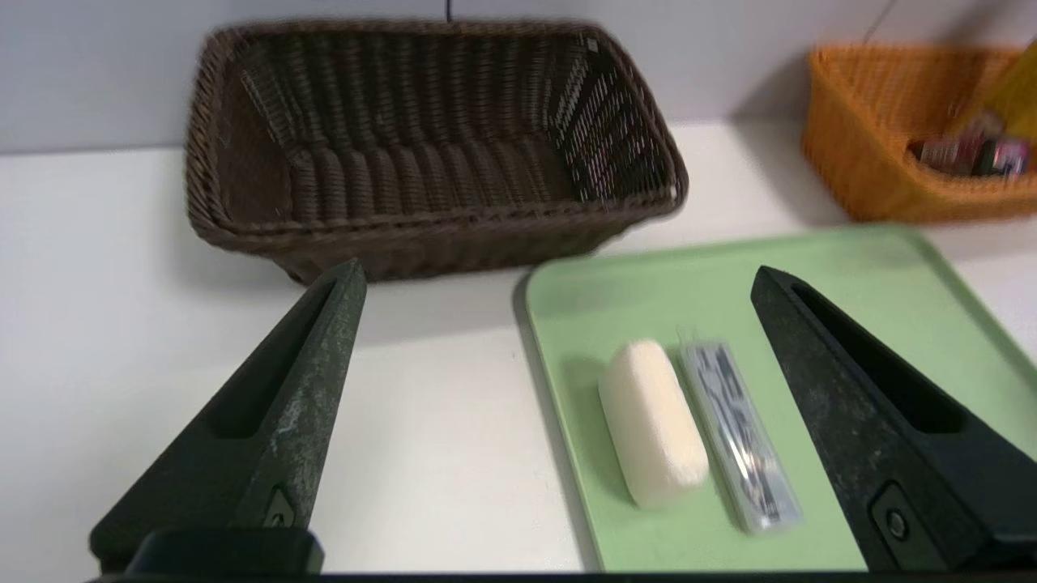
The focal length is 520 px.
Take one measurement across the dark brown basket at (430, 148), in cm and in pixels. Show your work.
Actual size ≈ 29.6 cm
Opposite edges: (186, 157), (669, 134)
Size in the image = √((669 - 186)² + (157 - 134)²) = 484 px
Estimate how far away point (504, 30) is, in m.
0.394
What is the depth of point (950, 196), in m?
0.388
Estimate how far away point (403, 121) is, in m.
0.430
